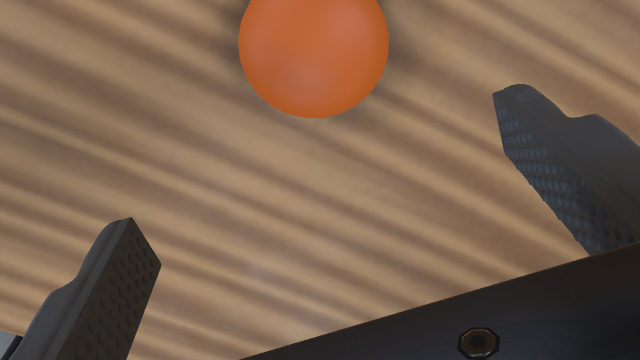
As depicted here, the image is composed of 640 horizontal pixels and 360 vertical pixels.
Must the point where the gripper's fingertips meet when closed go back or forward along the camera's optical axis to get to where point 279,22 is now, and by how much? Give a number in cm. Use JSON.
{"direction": "forward", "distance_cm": 8.5}

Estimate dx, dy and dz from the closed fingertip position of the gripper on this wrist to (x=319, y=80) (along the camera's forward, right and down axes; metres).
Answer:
(0.099, 0.001, -0.050)

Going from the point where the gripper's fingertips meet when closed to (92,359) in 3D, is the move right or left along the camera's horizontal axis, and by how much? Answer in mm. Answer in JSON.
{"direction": "left", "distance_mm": 51}

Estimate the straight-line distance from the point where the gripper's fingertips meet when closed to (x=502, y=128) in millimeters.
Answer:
56

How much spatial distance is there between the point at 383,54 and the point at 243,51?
0.068 m

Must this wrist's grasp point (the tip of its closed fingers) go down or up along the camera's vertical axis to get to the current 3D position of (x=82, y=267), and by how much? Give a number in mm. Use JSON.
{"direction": "down", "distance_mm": 22}

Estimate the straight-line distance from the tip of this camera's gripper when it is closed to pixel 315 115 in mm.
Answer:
119

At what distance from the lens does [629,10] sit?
0.917 ft

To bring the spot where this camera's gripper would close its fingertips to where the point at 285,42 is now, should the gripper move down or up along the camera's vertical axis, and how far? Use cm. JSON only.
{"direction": "up", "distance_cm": 6.6}

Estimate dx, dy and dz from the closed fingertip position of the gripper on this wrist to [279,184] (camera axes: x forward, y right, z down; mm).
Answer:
(167, -24, 1)

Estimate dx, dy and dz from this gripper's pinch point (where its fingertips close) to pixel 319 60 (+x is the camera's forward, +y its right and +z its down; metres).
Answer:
(0.094, 0.001, -0.059)

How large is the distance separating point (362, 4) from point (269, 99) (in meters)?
0.065

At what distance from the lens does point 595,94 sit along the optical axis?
30.2 cm

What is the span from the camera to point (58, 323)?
0.119 meters

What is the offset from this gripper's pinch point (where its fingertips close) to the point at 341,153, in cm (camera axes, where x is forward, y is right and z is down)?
(15.8, 1.5, -1.7)

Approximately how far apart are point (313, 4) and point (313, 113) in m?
0.055

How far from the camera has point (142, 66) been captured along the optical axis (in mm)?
285

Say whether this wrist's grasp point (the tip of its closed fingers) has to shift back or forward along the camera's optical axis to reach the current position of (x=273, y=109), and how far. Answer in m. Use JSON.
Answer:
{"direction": "forward", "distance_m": 0.143}

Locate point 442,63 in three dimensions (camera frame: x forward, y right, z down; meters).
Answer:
(0.290, 0.068, -0.065)

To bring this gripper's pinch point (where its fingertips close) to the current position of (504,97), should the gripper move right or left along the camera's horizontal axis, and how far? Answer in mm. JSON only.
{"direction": "right", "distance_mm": 51}
